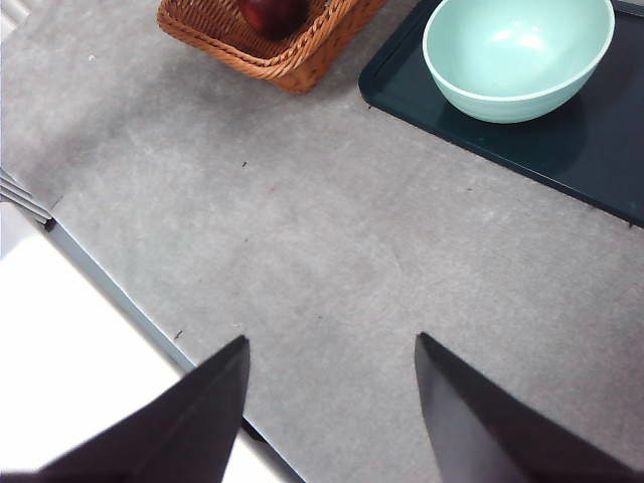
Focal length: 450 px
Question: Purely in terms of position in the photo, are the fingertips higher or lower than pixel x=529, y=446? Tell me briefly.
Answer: The fingertips are higher in the photo.

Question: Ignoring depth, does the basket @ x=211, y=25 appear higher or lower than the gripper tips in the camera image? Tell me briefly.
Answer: In the camera image, the basket @ x=211, y=25 appears higher than the gripper tips.

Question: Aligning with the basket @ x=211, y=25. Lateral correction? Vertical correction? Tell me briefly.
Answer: 0.123 m to the left and 0.109 m up.

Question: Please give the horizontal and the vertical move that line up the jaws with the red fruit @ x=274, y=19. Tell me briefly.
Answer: Needs 0.051 m to the left and 0.110 m up to point at the red fruit @ x=274, y=19.

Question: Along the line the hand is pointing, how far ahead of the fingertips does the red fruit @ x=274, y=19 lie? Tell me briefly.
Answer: Approx. 0.359 m.

